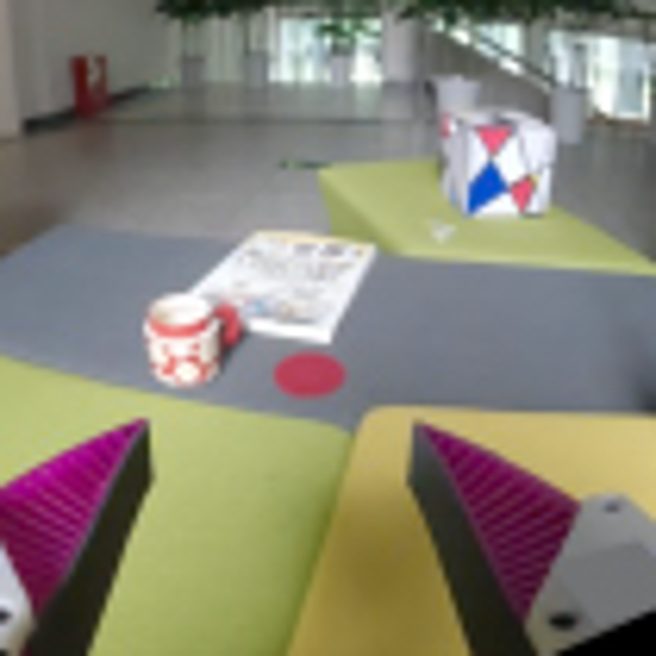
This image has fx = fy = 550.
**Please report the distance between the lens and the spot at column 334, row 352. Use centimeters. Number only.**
76.5

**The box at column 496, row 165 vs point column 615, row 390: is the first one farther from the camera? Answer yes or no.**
Yes

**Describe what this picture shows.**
A gripper with two magenta-and-black fingers faces grey, green and yellow padded surfaces holding a patterned mug, a printed booklet, a round disc and a geometric-patterned box-like object in a bright indoor hall.

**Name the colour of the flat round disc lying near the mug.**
Red

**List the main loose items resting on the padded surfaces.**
Mug, magazine or booklet, round disc, patterned box-like object

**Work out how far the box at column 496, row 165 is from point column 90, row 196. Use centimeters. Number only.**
219.9

